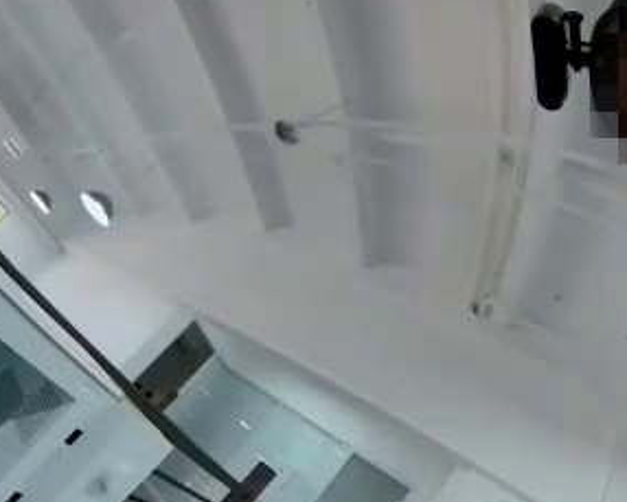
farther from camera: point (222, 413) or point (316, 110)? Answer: Point (222, 413)
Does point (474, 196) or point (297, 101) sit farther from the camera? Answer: Point (297, 101)
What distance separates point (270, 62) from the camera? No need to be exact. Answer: 321 cm
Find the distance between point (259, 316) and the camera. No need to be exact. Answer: 366 cm
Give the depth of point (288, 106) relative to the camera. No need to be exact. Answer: 341 cm
